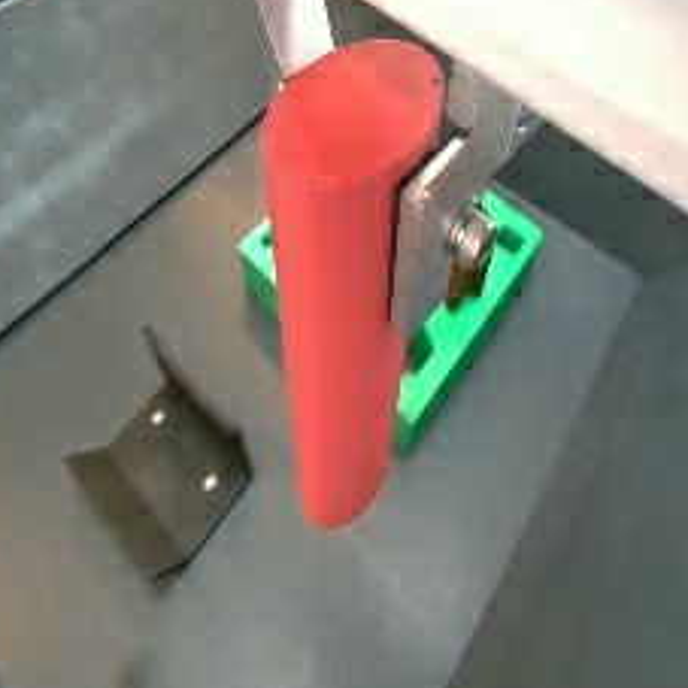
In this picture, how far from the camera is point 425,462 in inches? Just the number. 17.4
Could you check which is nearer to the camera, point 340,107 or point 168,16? point 340,107
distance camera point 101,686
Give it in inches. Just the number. 14.3
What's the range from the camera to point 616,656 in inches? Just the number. 11.5
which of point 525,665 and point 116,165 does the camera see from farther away point 116,165
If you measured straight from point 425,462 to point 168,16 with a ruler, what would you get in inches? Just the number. 20.3
